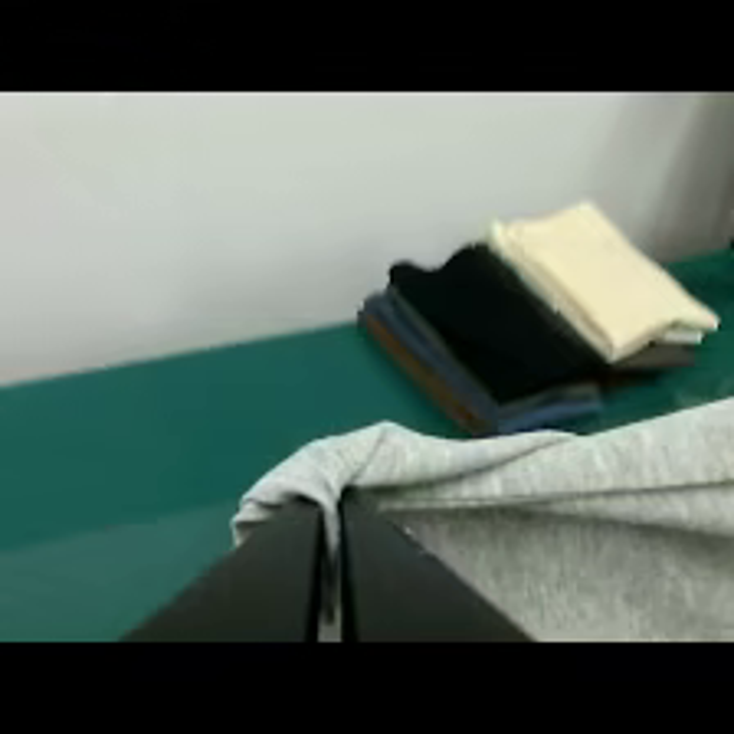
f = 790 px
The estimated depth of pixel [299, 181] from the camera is 75 centimetres.
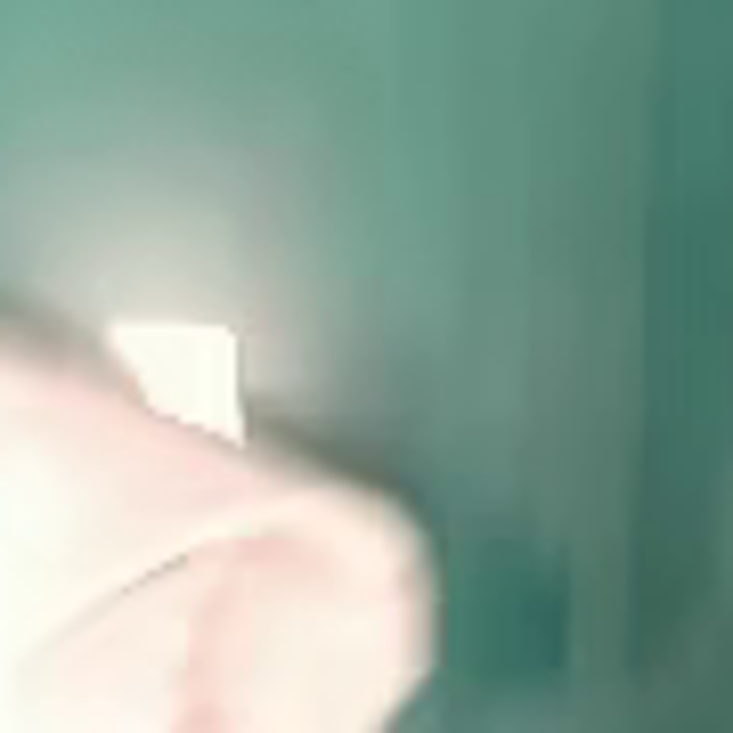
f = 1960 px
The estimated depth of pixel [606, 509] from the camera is 36 centimetres.
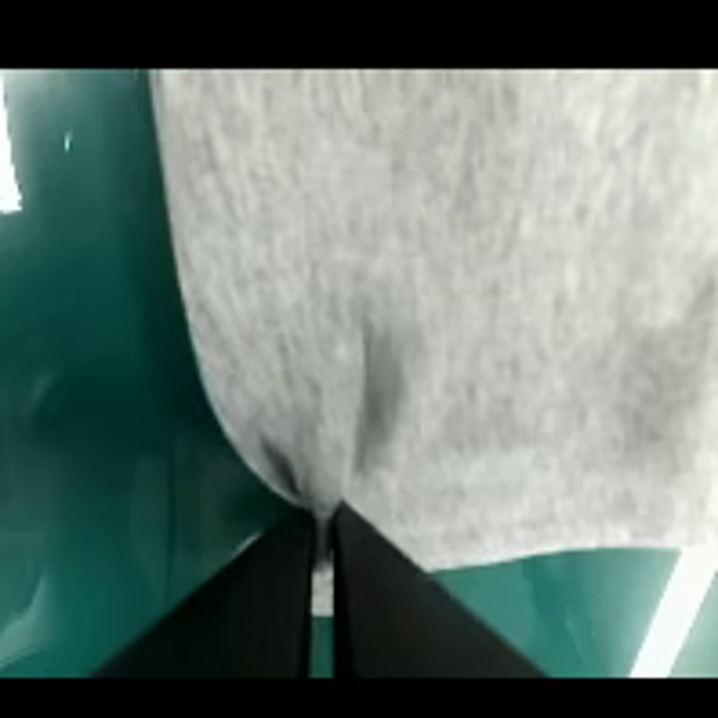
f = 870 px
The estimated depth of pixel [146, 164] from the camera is 13 centimetres.
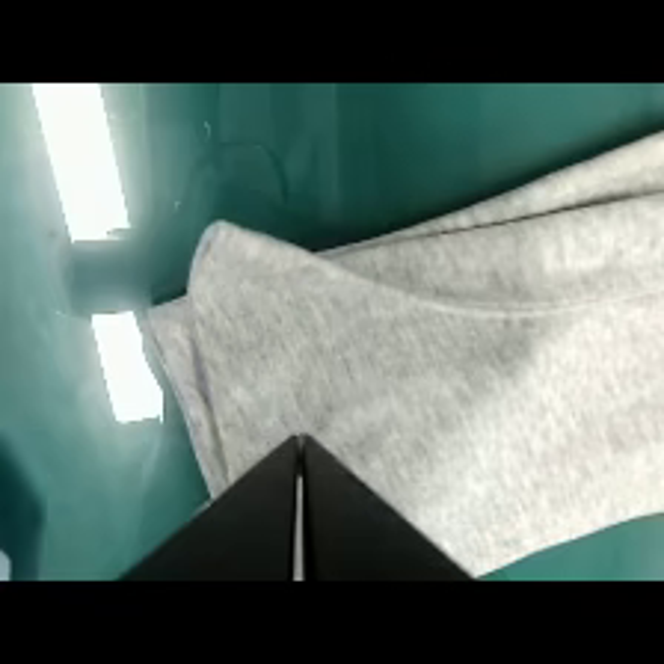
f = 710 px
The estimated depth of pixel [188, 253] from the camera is 22 centimetres.
